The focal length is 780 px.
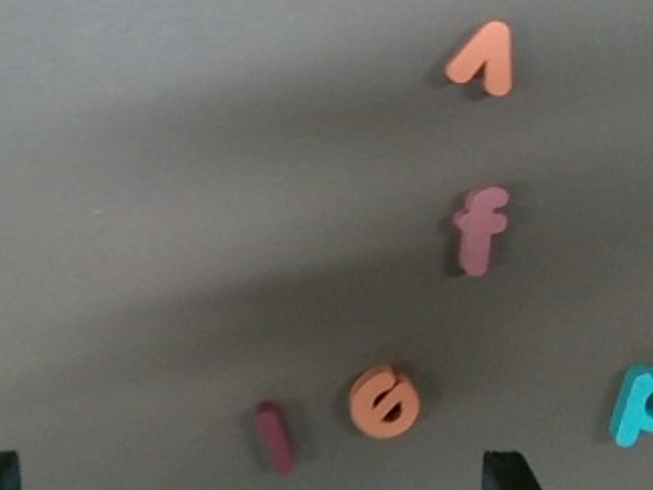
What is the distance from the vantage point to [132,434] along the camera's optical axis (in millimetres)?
304

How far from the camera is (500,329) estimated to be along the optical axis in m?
0.302

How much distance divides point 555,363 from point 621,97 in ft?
0.341

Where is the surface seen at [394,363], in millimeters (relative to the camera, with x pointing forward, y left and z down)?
(303, -25, 45)

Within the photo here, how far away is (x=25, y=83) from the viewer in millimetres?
262

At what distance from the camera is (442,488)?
0.320m

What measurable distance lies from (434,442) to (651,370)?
0.290 feet

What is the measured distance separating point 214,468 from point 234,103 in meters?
0.142

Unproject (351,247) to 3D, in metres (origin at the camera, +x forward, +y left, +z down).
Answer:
(0.288, -0.009, 0.000)

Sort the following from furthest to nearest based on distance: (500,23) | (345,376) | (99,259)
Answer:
(345,376), (99,259), (500,23)

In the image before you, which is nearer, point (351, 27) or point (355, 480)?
point (351, 27)

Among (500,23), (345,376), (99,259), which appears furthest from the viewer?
(345,376)

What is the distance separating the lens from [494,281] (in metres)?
0.296

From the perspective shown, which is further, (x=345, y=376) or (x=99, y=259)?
(x=345, y=376)

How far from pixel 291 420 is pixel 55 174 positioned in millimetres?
128

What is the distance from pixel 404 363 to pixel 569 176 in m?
0.093

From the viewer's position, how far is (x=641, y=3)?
26.9 centimetres

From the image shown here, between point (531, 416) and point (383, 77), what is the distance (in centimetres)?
14.5

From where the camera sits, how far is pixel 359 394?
29.9cm

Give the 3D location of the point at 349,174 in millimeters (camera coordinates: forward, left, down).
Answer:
(280, -8, -26)

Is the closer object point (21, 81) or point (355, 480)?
point (21, 81)

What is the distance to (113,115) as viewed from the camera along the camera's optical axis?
0.267 m

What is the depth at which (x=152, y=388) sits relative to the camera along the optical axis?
299 mm
